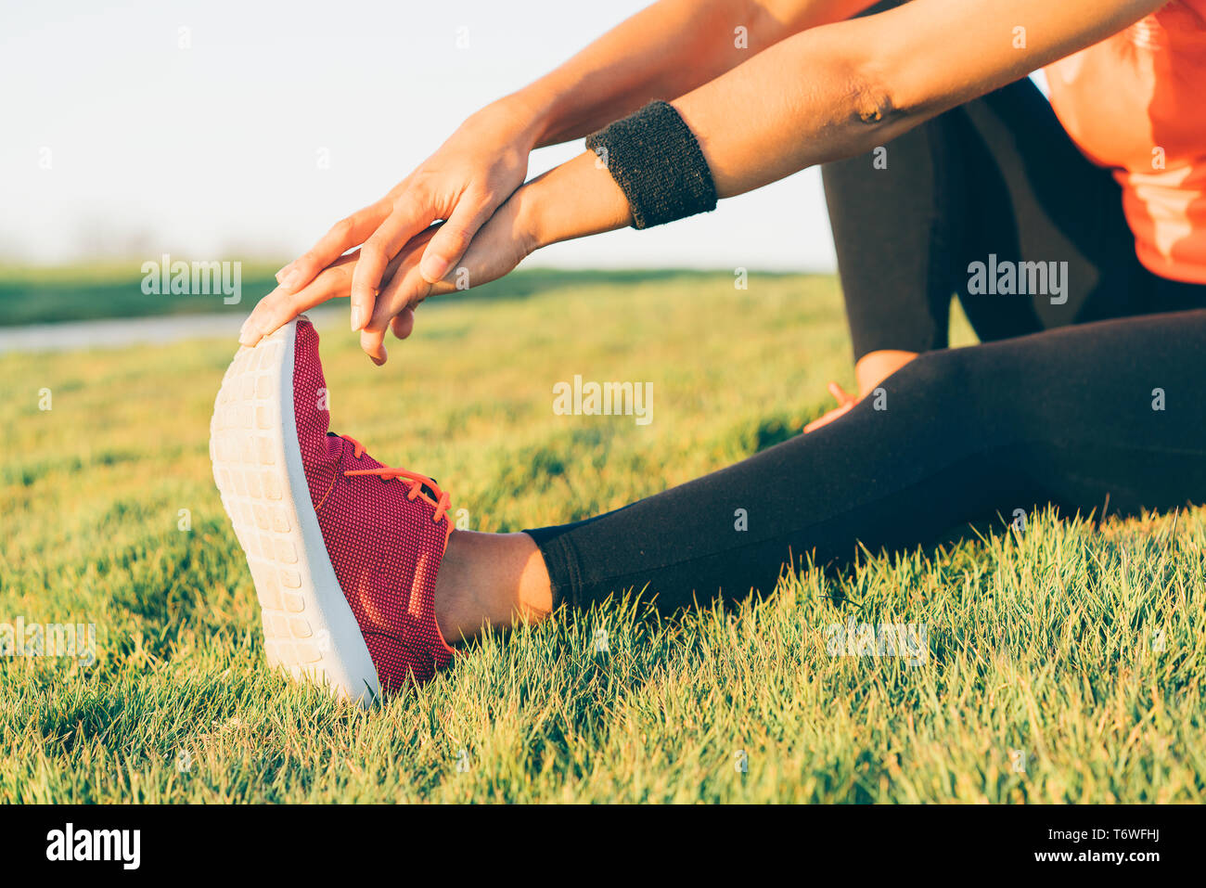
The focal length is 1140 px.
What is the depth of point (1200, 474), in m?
0.852
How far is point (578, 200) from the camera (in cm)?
72.9
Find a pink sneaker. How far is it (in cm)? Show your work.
Position in the image: (326, 529)
Opposite edges: (242, 348), (398, 688)
Size in the image = √((398 − 242)² + (688 − 348)²) = 374 px
Real size ≈ 25.5 cm
Depth = focal length × real size ÷ size in the image = 1140 × 25.5 ÷ 374 = 77.7 cm
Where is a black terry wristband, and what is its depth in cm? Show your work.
Position in the image: (656, 165)
Opposite edges: (620, 121), (694, 213)
Size in the image = √((694 − 620)² + (213 − 121)²) = 118 px
Real size ≈ 7.4 cm
Depth = focal length × real size ÷ size in the image = 1140 × 7.4 ÷ 118 = 71.5 cm
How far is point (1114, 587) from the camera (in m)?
0.765
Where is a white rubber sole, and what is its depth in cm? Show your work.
Position in the image: (282, 523)
Opposite edges: (239, 350), (337, 694)
Size in the image = √((337 − 239)² + (694 − 350)²) = 358 px
Real size ≈ 23.9 cm
Depth = focal length × real size ÷ size in the image = 1140 × 23.9 ÷ 358 = 76.1 cm
